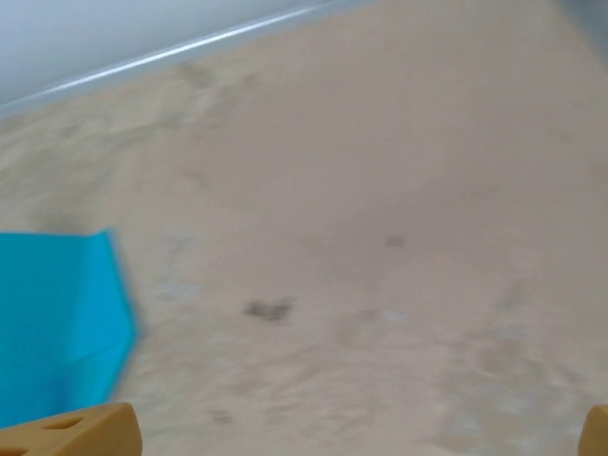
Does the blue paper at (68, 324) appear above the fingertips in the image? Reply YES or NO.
YES.
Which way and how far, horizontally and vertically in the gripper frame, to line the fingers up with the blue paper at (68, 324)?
0.205 m to the left, 0.103 m down.
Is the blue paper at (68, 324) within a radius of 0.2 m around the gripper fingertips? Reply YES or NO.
NO.
